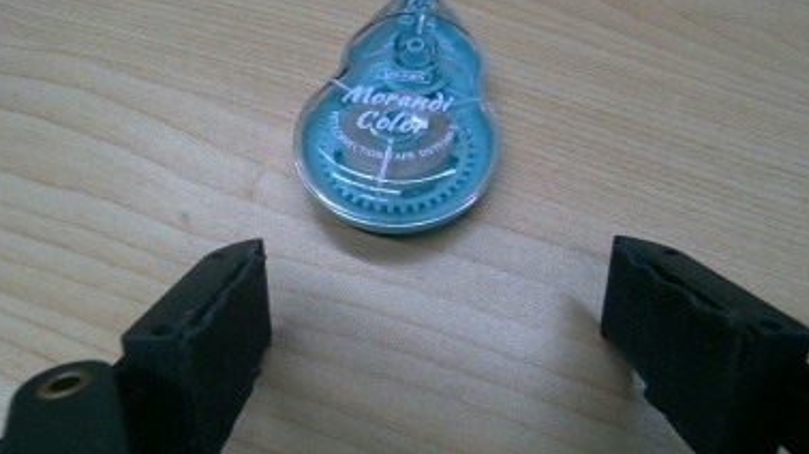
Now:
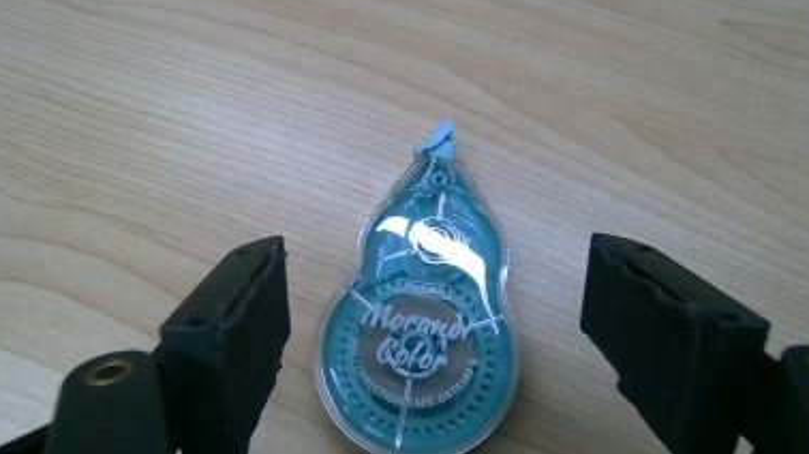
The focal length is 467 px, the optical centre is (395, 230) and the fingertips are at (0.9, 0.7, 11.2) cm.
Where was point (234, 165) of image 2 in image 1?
[219, 21]
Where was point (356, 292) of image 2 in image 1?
[338, 82]
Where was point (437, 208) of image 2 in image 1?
[418, 27]
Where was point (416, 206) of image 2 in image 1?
[397, 28]
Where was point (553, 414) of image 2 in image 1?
[535, 205]
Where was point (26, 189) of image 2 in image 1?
[8, 37]
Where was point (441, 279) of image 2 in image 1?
[422, 71]
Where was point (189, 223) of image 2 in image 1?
[173, 62]
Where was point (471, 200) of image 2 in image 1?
[451, 24]
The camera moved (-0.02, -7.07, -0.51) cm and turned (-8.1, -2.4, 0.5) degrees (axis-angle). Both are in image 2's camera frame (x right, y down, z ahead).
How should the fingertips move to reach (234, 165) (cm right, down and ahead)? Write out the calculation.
Same point in image 1: (219, 21)
Lens distortion: small
Without the rotation = (219, 21) rotated by (8.1, 2.4, -0.5) degrees = (226, -58)
Shift in y = -58 − 165 = -223 px
Pixels from centre = -58 − 230 = -288 px
Depth = (focal length × move down − pixels from centre × move ahead) ÷ shift = (467 × (-7.07) − (-288) × (-0.51)) ÷ (-223) = (-3301.69 − 146.88) ÷ (-223) = -3448.57 ÷ (-223) = 15.5 cm
Right of the camera = (x − centre x) × depth ÷ focal length = (234 − 395) × 15.5 ÷ 467 = -5.3 cm
Down from the camera = (y − centre y) × depth ÷ focal length = (165 − 230) × 15.5 ÷ 467 = -2.2 cm
Offset = (right, down, depth) − fingertips = (-5.3, -2.2, 15.5) − (0.9, 0.7, 11.2) = (-6.2, -2.9, 4.3) cm
Between the fingers? no
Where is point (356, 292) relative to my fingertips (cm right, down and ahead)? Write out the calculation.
Same point in image 1: (338, 82)
Lens distortion: small
Without the rotation = (338, 82) rotated by (8.1, 2.4, -0.5) degrees = (353, 7)
Shift in y = 7 − 292 = -285 px
Pixels from centre = 7 − 230 = -223 px
Depth = (focal length × move down − pixels from centre × move ahead) ÷ shift = (467 × (-7.07) − (-223) × (-0.51)) ÷ (-285) = (-3301.69 − 113.73) ÷ (-285) = -3415.42 ÷ (-285) = 12.0 cm
Right of the camera = (x − centre x) × depth ÷ focal length = (356 − 395) × 12.0 ÷ 467 = -1.0 cm
Down from the camera = (y − centre y) × depth ÷ focal length = (292 − 230) × 12.0 ÷ 467 = 1.6 cm
Offset = (right, down, depth) − fingertips = (-1.0, 1.6, 12.0) − (0.9, 0.7, 11.2) = (-1.9, 0.9, 0.8) cm
Between the fingers? maybe
